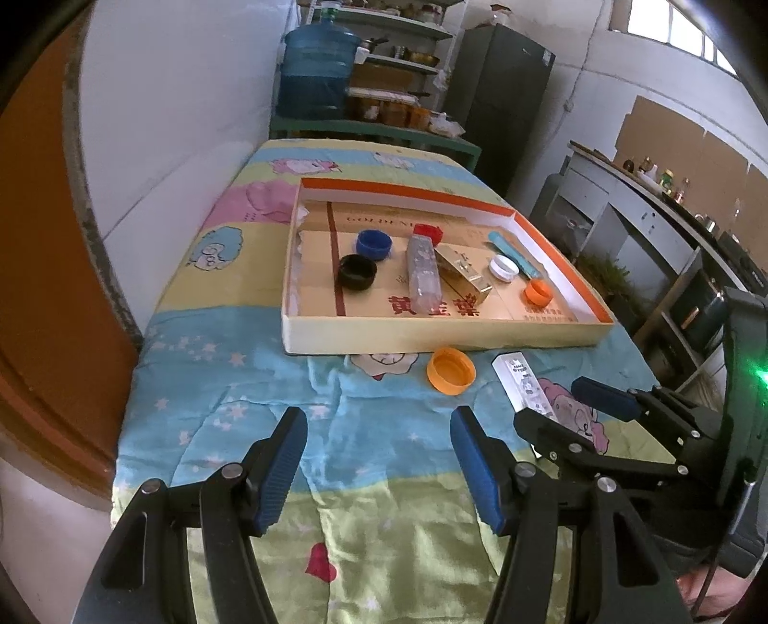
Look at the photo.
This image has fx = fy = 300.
- Ignore everything else; how wide is the orange cap at (450,371)?
(A) 0.11 m (B) 0.03 m (C) 0.21 m (D) 0.06 m
- B
- In this picture, how far from the camera is the shallow cardboard tray at (431,337)?
(A) 0.36 m (B) 0.25 m (C) 0.18 m
- C
- From where the camera stands, is the white cartoon-printed flat box at (525,382) or the quilt-covered table at (231,413) closer?
(A) the quilt-covered table (B) the white cartoon-printed flat box
- A
